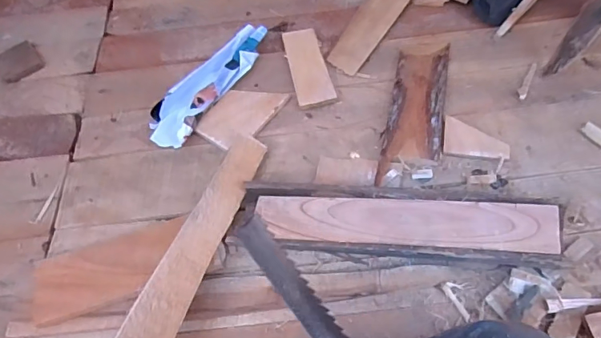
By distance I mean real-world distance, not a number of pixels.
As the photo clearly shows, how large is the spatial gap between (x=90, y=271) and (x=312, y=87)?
1.371ft

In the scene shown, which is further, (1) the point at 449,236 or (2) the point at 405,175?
(2) the point at 405,175

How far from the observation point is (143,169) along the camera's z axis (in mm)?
770

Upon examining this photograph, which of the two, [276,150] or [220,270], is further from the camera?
[276,150]

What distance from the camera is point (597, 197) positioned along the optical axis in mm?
624

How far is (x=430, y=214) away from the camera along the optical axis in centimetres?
59.0

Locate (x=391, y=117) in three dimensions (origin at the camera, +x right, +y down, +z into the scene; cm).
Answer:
(14.3, -8.1, 73.1)

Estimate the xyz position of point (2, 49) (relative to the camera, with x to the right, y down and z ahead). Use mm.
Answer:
(-557, -227, 943)

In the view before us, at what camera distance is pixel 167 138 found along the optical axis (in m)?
0.758

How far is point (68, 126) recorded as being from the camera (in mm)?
844

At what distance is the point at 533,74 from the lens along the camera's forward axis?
2.490 feet

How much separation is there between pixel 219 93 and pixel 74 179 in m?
0.264

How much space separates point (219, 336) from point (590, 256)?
487 millimetres

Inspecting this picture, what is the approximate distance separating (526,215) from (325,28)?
50.0 cm

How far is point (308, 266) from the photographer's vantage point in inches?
25.37

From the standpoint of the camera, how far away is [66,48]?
0.931 meters

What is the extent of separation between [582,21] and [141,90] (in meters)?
0.733

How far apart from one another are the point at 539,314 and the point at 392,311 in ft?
0.579

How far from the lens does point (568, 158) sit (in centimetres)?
66.4

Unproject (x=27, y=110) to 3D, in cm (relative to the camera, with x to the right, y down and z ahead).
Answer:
(-47.5, -10.4, 87.4)

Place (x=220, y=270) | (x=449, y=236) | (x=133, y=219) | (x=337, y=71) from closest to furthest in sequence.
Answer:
(x=449, y=236), (x=220, y=270), (x=133, y=219), (x=337, y=71)

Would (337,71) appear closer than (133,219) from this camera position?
No

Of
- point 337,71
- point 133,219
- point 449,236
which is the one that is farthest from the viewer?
point 337,71
